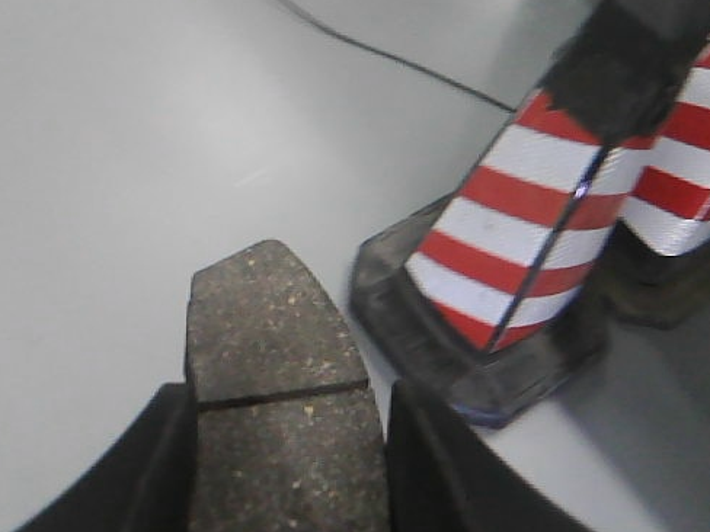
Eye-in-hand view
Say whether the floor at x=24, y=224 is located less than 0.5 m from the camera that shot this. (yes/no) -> No.
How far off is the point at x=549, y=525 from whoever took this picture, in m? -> 0.06 m.
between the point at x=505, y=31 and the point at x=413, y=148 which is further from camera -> The point at x=505, y=31.
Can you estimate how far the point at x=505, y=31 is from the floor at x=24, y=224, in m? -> 1.12 m.
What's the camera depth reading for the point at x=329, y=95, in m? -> 1.47 m.
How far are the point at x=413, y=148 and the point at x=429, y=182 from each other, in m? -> 0.09 m.
